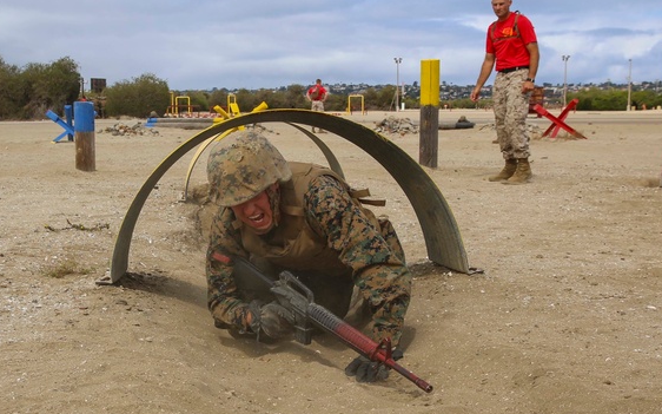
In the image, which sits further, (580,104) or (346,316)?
(580,104)

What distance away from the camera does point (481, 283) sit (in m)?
5.28

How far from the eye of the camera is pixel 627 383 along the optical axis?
3.51m

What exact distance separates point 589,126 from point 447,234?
18731mm

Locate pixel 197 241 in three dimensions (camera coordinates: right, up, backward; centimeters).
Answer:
(-110, -28, -703)

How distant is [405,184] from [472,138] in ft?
43.3

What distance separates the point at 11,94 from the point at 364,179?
35.2 meters

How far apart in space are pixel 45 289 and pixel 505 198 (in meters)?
5.30

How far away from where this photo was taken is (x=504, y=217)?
7875mm

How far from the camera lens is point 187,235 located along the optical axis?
7.04 meters

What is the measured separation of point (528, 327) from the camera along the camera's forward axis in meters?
4.40

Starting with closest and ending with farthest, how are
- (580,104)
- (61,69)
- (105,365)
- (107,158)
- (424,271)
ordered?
(105,365), (424,271), (107,158), (61,69), (580,104)

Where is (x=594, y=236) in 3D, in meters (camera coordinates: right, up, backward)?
(2.07, -0.24, -6.92)

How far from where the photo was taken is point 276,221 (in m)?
4.30

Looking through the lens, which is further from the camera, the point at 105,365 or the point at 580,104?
the point at 580,104

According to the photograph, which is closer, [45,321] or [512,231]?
[45,321]

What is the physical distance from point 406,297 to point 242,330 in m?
0.85

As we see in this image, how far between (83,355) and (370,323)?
1509 millimetres

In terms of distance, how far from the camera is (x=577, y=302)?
4.83m

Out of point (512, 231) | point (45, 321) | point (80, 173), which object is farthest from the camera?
point (80, 173)

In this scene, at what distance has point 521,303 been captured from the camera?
4841mm

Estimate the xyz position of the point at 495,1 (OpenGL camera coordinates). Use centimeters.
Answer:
(180, 225, -973)

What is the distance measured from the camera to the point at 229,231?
4.47 metres
